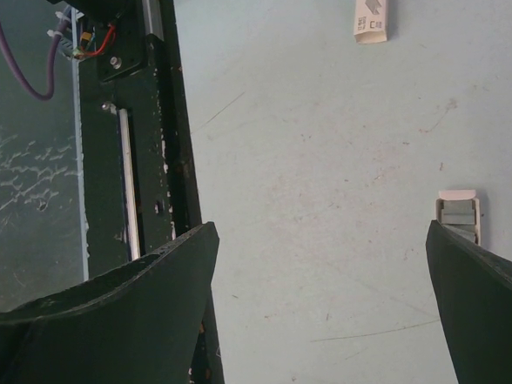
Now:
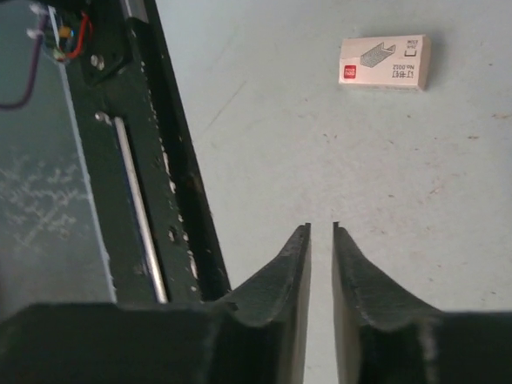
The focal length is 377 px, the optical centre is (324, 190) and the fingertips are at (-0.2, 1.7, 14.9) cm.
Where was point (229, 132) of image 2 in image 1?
[224, 129]
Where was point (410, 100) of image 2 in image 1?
[366, 115]
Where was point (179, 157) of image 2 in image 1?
[173, 147]
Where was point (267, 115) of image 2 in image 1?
[258, 118]
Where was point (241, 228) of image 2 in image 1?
[223, 203]
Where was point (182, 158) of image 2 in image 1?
[175, 148]
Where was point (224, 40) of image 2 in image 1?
[231, 61]
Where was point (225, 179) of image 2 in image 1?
[214, 164]
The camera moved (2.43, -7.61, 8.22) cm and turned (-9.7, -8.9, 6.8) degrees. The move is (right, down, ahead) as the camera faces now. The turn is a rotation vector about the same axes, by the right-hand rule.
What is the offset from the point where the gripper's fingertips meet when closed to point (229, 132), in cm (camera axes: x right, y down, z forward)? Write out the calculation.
Match in image 1: (224, 129)
Lens distortion: small
Without the rotation = (224, 129) rotated by (9.7, 8.9, -6.8) degrees = (272, 73)
Shift in y = 73 − 132 = -59 px
Pixels from centre = 73 − 190 = -117 px
Depth = (focal length × move down − pixels from centre × move ahead) / shift = (377 × (-7.61) − (-117) × 8.22) / (-59) = (-2868.97 − (-961.74)) / (-59) = -1907.23 / (-59) = 32.3 cm
Right of the camera = (x − centre x) × depth / focal length = (229 − 324) × 32.3 / 377 = -8.1 cm
Down from the camera = (y − centre y) × depth / focal length = (132 − 190) × 32.3 / 377 = -5.0 cm
From the fingertips = (right, down, depth) − fingertips = (-8.1, -5.0, 32.3) − (-0.2, 1.7, 14.9) = (-7.9, -6.7, 17.4) cm
Between the fingers? no
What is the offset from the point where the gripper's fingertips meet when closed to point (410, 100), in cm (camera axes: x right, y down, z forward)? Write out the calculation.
Match in image 1: (366, 115)
Lens distortion: small
Without the rotation = (366, 115) rotated by (9.7, 8.9, -6.8) degrees = (417, 34)
Shift in y = 34 − 100 = -66 px
Pixels from centre = 34 − 190 = -156 px
Depth = (focal length × move down − pixels from centre × move ahead) / shift = (377 × (-7.61) − (-156) × 8.22) / (-66) = (-2868.97 − (-1282.32)) / (-66) = -1586.65 / (-66) = 24.0 cm
Right of the camera = (x − centre x) × depth / focal length = (410 − 324) × 24.0 / 377 = 5.5 cm
Down from the camera = (y − centre y) × depth / focal length = (100 − 190) × 24.0 / 377 = -5.7 cm
From the fingertips = (right, down, depth) − fingertips = (5.5, -5.7, 24.0) − (-0.2, 1.7, 14.9) = (5.7, -7.4, 9.1) cm
Between the fingers? no
